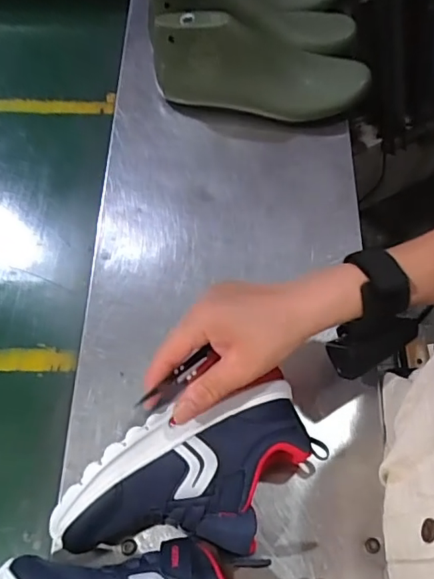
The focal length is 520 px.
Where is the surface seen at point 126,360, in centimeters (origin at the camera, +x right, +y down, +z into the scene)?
(-7.9, 6.5, 47.2)

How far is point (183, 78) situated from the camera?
23.31 inches

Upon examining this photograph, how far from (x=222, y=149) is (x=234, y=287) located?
275 millimetres

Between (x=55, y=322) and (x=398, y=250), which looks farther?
(x=55, y=322)

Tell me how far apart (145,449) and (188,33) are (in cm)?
42.1

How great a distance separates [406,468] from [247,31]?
0.475 metres

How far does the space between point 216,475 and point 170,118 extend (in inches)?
16.56

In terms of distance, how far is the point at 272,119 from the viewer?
0.608 meters

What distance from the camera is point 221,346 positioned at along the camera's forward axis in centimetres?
35.6

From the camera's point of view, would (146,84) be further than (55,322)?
Yes

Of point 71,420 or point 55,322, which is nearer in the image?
point 71,420

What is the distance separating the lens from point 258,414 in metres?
0.380

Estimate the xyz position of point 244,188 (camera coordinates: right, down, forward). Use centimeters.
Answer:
(3.2, -10.6, 57.5)

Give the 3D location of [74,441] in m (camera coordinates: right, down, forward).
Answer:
(-0.118, 0.129, 0.440)

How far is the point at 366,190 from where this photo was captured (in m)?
1.232

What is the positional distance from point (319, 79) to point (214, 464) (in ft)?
1.421

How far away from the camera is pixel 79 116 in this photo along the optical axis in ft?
2.226

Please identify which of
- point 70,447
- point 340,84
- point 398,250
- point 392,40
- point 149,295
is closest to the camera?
point 398,250

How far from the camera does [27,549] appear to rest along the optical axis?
1.356 ft

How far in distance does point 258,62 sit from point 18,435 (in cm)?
44.1

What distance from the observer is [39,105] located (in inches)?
26.84

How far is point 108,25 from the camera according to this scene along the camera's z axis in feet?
2.687

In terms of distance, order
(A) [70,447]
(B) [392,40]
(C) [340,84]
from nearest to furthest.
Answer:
(A) [70,447]
(C) [340,84]
(B) [392,40]
